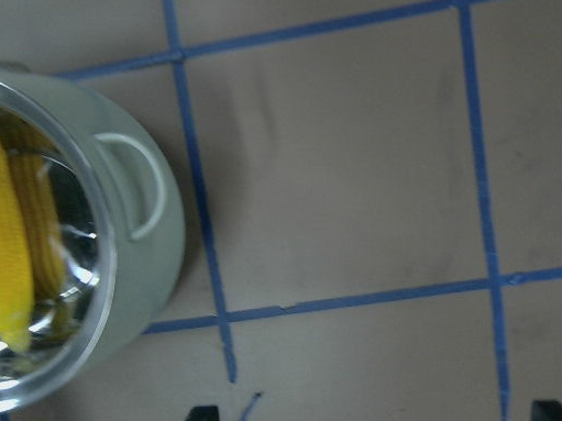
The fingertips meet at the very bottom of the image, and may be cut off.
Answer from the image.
The sideways and vertical offset from the gripper's axis to the corn at (2, 241) is 0.26 metres left and 0.03 metres up.
To be level with the corn at (2, 241), the gripper must still advance 0.23 metres.
